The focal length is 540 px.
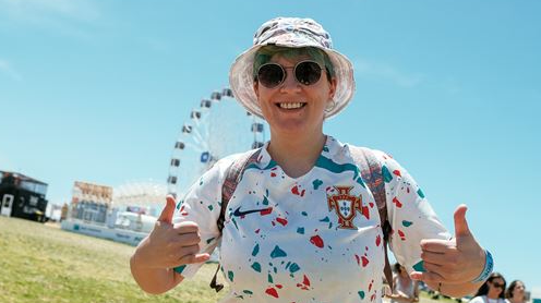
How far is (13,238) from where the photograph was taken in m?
21.7

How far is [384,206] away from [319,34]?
2.27ft

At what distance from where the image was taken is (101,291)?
12.8 meters

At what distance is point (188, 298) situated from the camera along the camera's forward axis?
1603 cm

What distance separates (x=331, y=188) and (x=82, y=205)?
61.3 m

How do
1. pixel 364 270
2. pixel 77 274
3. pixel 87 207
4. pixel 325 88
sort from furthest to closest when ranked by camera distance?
pixel 87 207 → pixel 77 274 → pixel 325 88 → pixel 364 270

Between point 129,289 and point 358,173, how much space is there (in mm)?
13744

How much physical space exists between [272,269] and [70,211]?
62599mm

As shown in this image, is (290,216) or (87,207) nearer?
(290,216)

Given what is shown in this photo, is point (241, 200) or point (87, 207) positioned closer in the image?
point (241, 200)

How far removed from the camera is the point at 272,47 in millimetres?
2109

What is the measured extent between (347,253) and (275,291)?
262mm

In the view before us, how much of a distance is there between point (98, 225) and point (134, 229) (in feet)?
13.2

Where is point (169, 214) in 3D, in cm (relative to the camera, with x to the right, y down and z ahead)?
(-36, 22, 190)

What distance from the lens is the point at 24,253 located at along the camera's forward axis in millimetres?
16909

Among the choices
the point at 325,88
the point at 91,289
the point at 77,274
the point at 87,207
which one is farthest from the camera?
the point at 87,207

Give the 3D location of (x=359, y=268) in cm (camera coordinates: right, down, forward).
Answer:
(28, 38, 173)

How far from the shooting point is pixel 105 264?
65.7 feet

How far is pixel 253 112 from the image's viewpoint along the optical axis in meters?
2.57

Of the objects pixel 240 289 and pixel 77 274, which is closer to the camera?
pixel 240 289

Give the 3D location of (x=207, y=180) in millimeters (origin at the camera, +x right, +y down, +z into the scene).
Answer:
(-240, 111, 2064)

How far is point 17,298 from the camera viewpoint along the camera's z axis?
31.4 ft

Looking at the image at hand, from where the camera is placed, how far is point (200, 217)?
2.00 meters
